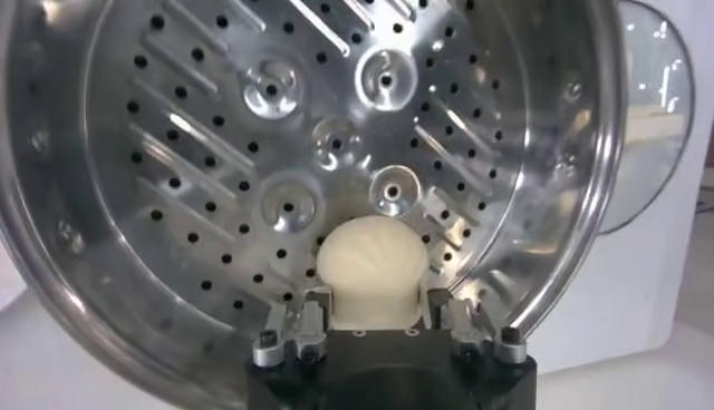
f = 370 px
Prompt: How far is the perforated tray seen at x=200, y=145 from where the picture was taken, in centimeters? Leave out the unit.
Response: 21.5

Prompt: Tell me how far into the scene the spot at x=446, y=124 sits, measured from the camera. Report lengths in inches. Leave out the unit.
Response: 10.0

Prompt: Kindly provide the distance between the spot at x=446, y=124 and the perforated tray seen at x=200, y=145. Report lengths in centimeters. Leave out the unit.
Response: 16.0

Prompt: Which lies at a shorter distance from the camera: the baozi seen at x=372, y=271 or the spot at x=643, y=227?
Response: baozi seen at x=372, y=271

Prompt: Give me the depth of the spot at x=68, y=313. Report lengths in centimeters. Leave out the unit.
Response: 16.3

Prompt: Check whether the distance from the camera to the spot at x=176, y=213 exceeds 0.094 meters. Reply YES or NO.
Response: YES

